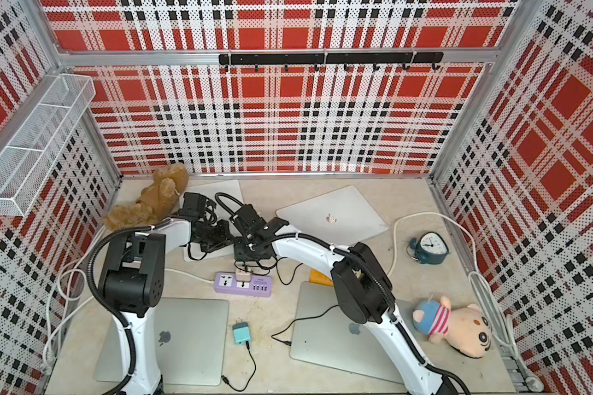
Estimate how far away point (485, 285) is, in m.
1.002
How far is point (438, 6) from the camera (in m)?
0.833
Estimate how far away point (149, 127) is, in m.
1.117
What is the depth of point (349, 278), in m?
0.600
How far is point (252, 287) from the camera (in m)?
0.929
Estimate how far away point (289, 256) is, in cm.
72.4
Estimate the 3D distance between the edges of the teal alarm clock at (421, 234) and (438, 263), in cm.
9.6
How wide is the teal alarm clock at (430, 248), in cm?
10.0
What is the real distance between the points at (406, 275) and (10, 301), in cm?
101.2
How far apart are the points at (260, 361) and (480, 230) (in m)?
0.773
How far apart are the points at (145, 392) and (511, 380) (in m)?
0.837
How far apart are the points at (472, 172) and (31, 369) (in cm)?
135.5
